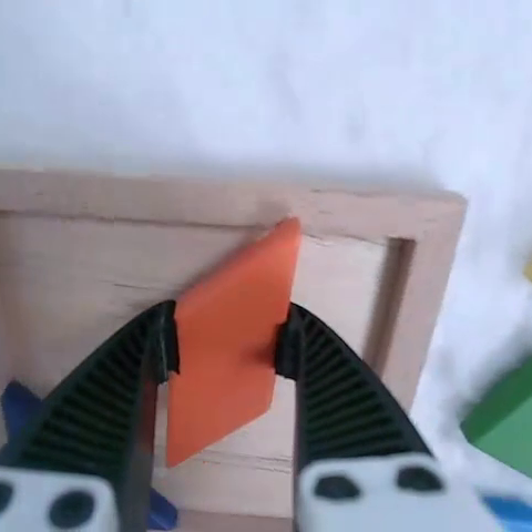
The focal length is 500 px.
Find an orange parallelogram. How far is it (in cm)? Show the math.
Pixel: (233, 333)
Endpoints: (176, 333), (275, 349)
Size in pixels = sqrt((275 - 176)^2 + (349 - 333)^2) = 100 px
Physical size: about 2.6 cm
Depth = focal length * physical size / size in pixels = 500 * 2.6 / 100 = 13.0 cm
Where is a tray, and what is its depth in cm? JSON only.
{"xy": [195, 183], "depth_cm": 12.5}
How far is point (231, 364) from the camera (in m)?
0.132
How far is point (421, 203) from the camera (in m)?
0.122
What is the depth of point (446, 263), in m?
0.127
